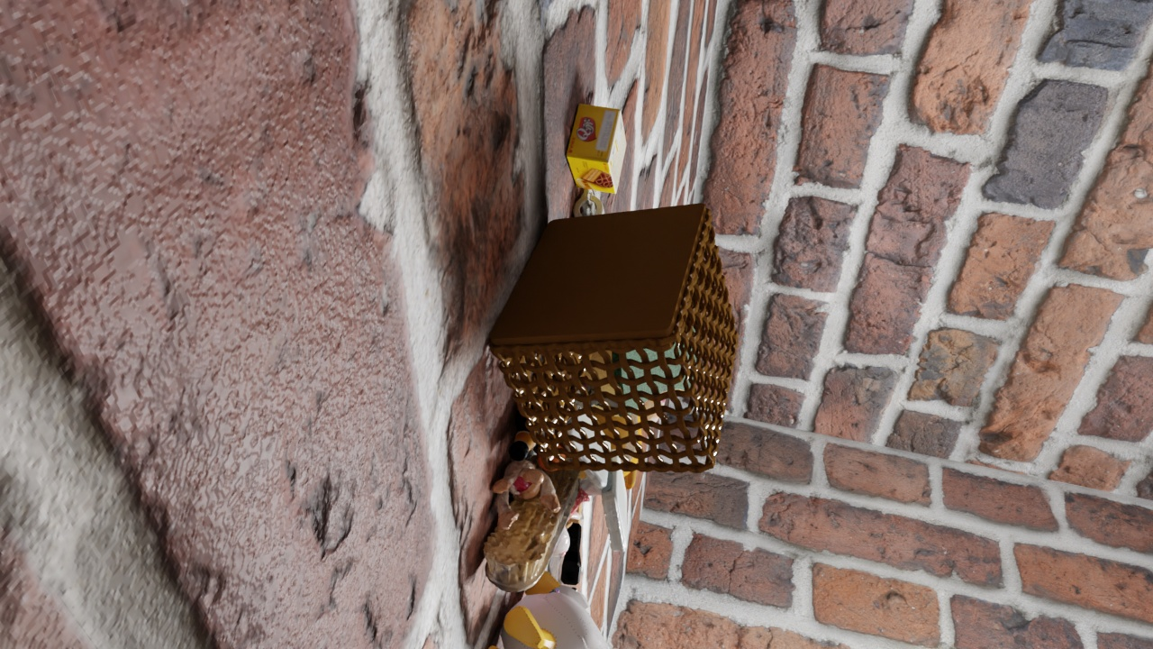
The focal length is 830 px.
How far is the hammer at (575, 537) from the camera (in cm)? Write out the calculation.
Edge pixels: (579, 479), (563, 583)
Physical span parallel to the image plane ≈ 18.6 cm
Span in the image = sqrt((579 - 563)^2 + (583 - 479)^2) = 105 px
Distance from the camera = focal length * physical span / span in the image = 830 * 18.6 / 105 = 147.0 cm
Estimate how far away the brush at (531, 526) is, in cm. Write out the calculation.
Edge pixels: (553, 470), (501, 590)
Physical span parallel to the image plane ≈ 18.2 cm
Span in the image = sqrt((553 - 501)^2 + (590 - 470)^2) = 131 px
Distance from the camera = focal length * physical span / span in the image = 830 * 18.2 / 131 = 115.3 cm
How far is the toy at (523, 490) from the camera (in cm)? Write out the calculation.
Edge pixels: (497, 525), (560, 505)
Physical span parallel to the image plane ≈ 8.8 cm
Span in the image = sqrt((560 - 497)^2 + (525 - 505)^2) = 66 px
Distance from the camera = focal length * physical span / span in the image = 830 * 8.8 / 66 = 110.7 cm
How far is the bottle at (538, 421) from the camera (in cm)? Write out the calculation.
Edge pixels: (521, 375), (558, 468)
Physical span parallel to the image plane ≈ 13.5 cm
Span in the image = sqrt((558 - 521)^2 + (468 - 375)^2) = 100 px
Distance from the camera = focal length * physical span / span in the image = 830 * 13.5 / 100 = 112.0 cm
